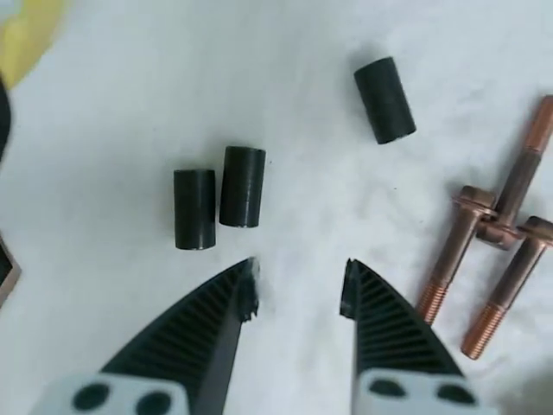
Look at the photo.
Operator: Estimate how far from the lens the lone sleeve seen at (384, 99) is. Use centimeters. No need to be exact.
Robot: About 17 cm
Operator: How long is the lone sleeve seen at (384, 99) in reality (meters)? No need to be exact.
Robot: About 0.03 m
